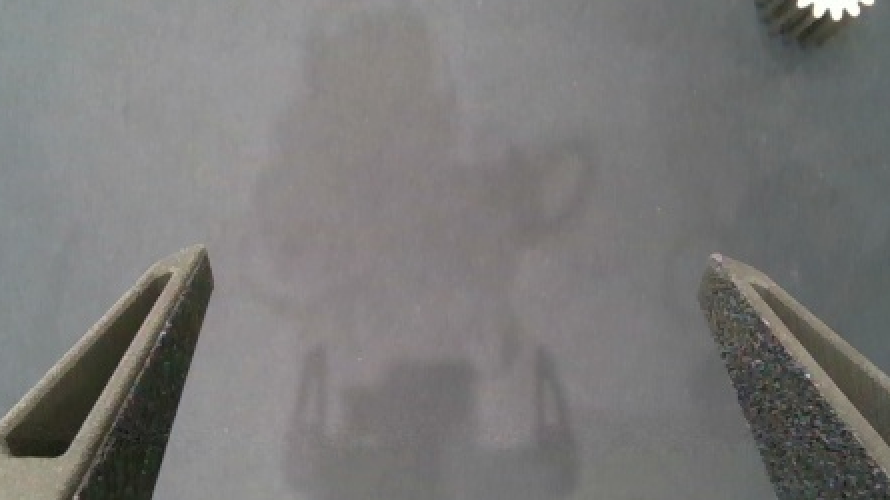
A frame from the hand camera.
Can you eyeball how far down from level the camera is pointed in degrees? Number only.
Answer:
82
